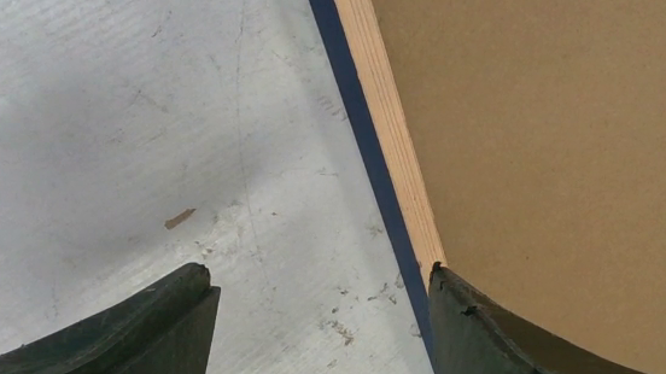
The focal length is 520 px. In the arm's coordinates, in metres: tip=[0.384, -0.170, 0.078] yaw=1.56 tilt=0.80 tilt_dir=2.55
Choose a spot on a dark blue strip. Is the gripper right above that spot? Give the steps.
Dark blue strip: pixel (366, 126)
Where the gripper would land: (240, 223)
Error right in the image ≈ 0.053 m
Error up in the image ≈ 0.038 m
Image right, in the arm's axes = (cos(yaw), sin(yaw)) = (cos(1.56), sin(1.56)) = (0.011, 1.000)
Image up, in the arm's axes = (-sin(yaw), cos(yaw)) = (-1.000, 0.011)
Move = error right · image right + error up · image up = 0.053 · (0.011, 1.000) + 0.038 · (-1.000, 0.011) = (-0.037, 0.053) m
Target = tip + move = (0.384, -0.170) + (-0.037, 0.053) = (0.347, -0.117) m
Length of the move = √((-0.037)² + 0.053²) = 0.065 m
Lined up (within 0.02 m)? 0.065 ≥ 0.02, so no
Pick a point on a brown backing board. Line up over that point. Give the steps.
Brown backing board: pixel (618, 52)
Where the gripper would land: (240, 223)
Error right in the image ≈ 0.165 m
Error up in the image ≈ 0.070 m
Image right, in the arm's axes = (cos(yaw), sin(yaw)) = (cos(1.56), sin(1.56)) = (0.011, 1.000)
Image up, in the arm's axes = (-sin(yaw), cos(yaw)) = (-1.000, 0.011)
Move = error right · image right + error up · image up = 0.165 · (0.011, 1.000) + 0.070 · (-1.000, 0.011) = (-0.068, 0.166) m
Target = tip + move = (0.384, -0.170) + (-0.068, 0.166) = (0.316, -0.004) m
Length of the move = √((-0.068)² + 0.166²) = 0.179 m
Already lined up (within 0.02 m)? 0.179 ≥ 0.02, so no
